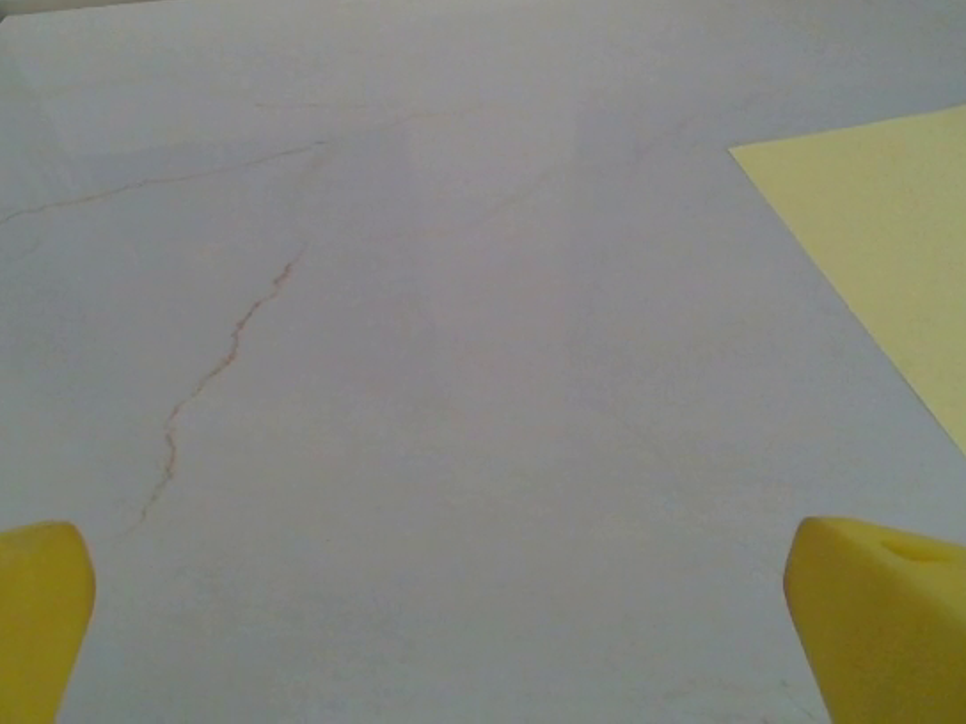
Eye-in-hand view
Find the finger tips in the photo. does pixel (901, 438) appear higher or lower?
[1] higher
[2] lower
1
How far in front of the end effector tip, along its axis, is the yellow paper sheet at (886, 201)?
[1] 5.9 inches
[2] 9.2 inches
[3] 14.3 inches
1
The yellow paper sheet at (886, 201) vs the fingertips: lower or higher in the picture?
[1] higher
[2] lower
1
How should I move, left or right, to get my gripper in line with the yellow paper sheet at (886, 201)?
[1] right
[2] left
1
